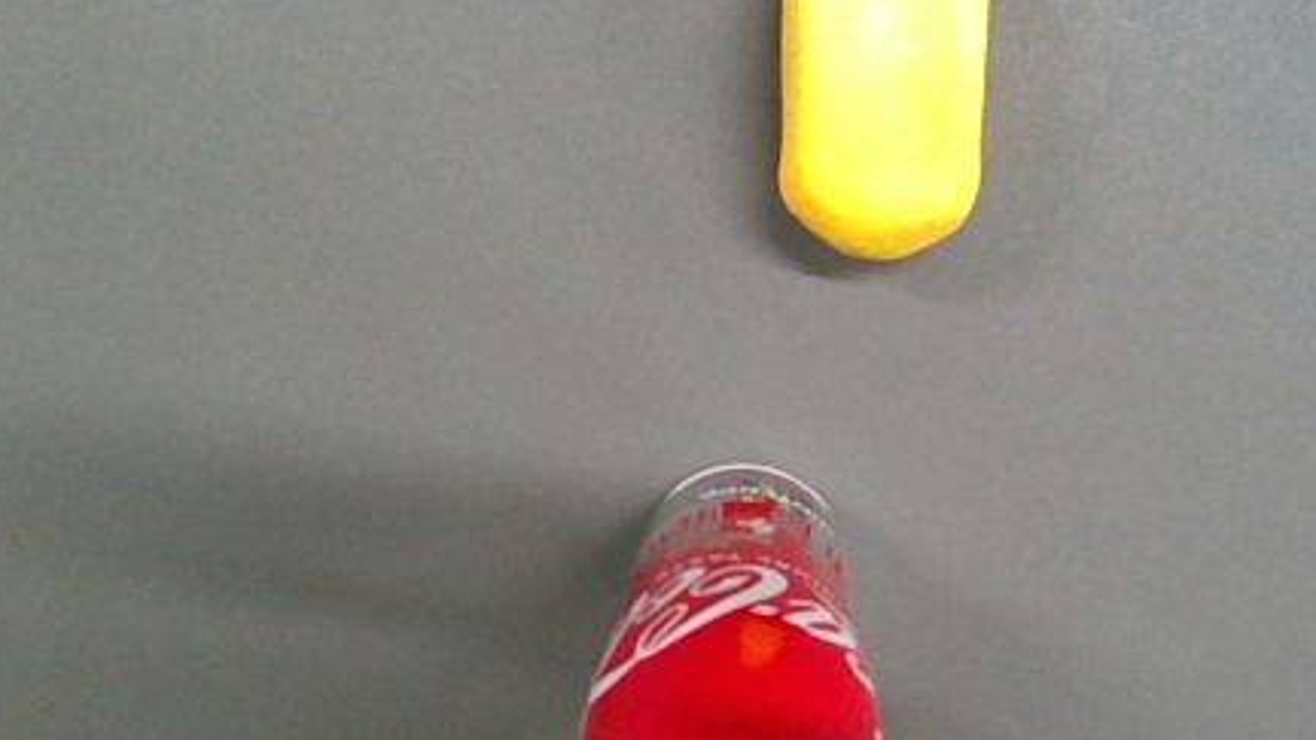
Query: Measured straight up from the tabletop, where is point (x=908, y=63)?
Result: ~4.5 centimeters.
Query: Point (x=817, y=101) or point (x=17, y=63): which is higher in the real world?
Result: Point (x=817, y=101).
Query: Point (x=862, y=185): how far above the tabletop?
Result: ~4.0 centimeters.
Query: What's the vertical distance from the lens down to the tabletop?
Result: ~29.1 centimeters.
